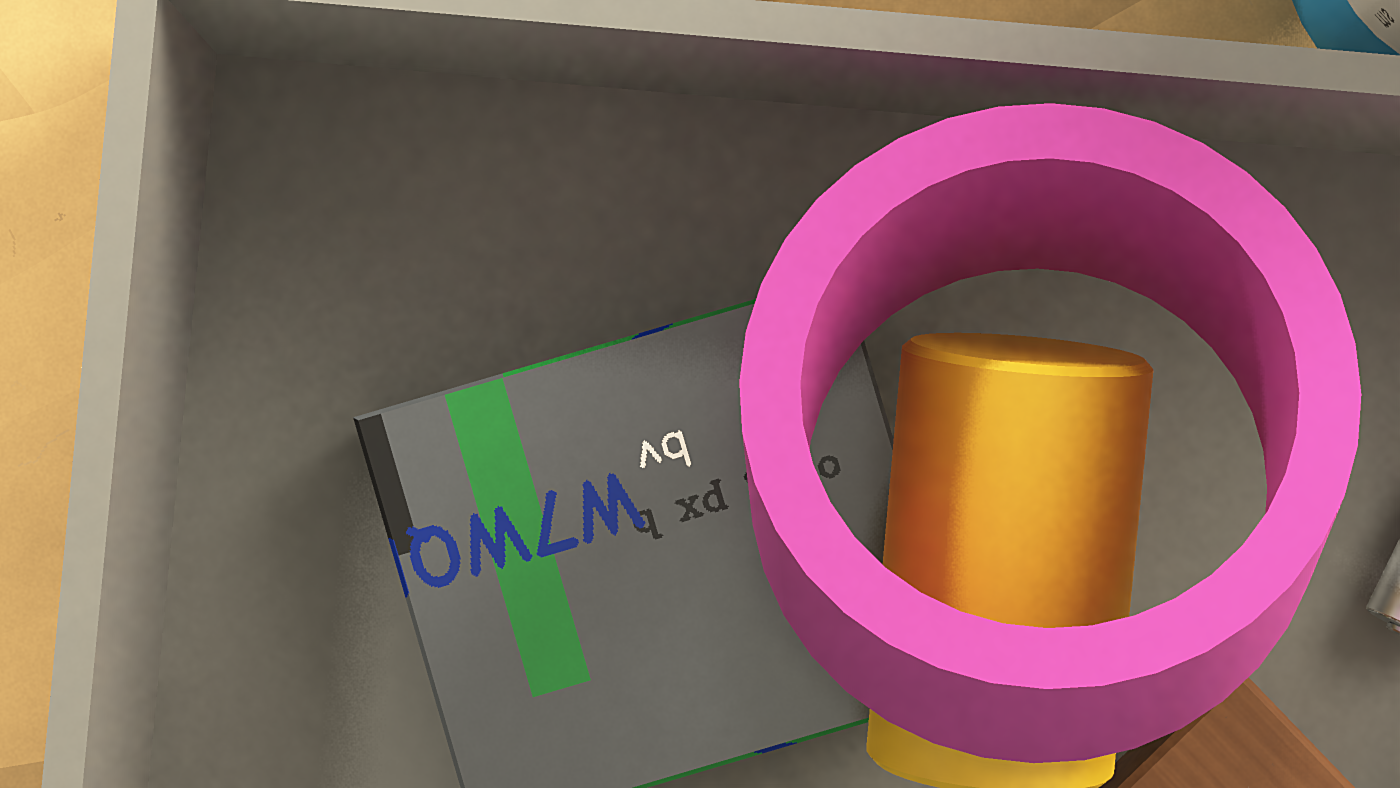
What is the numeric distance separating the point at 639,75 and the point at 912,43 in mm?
70

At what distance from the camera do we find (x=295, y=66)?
660mm

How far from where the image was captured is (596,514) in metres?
0.63

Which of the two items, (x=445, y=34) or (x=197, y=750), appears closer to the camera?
(x=445, y=34)

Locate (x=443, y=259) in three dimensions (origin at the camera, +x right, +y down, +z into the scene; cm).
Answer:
(-4.7, -2.5, 65.8)

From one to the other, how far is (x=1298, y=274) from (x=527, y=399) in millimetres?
144

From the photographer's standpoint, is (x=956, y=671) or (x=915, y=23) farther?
(x=915, y=23)

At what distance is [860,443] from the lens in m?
0.63

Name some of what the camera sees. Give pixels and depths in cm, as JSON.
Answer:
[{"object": "cylinder", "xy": [1013, 508], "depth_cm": 58.1}]

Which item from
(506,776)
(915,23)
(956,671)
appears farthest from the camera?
(506,776)

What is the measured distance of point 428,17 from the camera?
1.948 feet

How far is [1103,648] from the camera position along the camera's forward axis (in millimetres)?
538

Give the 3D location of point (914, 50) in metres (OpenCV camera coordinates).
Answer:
(0.035, -0.056, 0.588)

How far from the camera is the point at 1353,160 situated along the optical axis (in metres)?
0.66

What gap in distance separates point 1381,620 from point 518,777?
0.524 feet

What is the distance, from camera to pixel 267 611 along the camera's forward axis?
655 mm

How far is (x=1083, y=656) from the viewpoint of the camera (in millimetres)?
538

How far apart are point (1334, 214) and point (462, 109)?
16.0 centimetres
